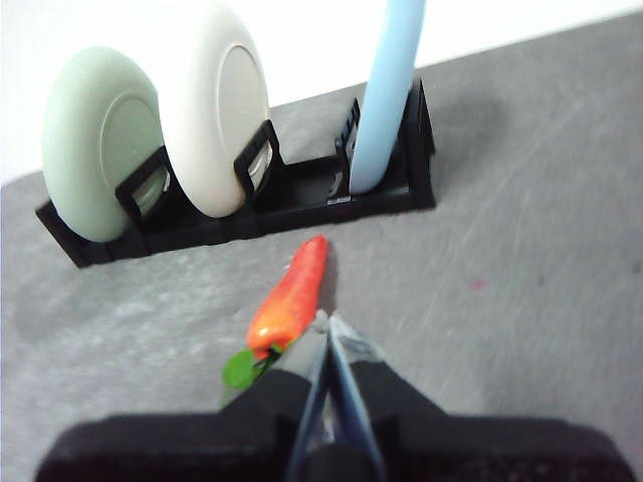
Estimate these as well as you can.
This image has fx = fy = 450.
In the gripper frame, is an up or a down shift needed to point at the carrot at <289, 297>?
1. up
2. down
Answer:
2.
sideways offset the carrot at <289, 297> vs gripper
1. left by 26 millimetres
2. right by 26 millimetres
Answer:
1.
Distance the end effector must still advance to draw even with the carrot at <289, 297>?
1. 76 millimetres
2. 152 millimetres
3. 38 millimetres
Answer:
2.
